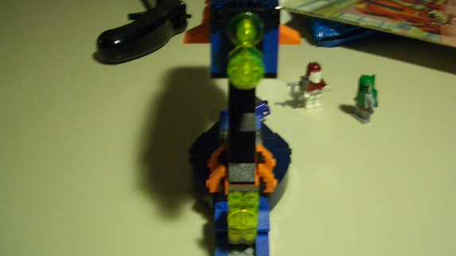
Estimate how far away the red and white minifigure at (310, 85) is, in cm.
45.6
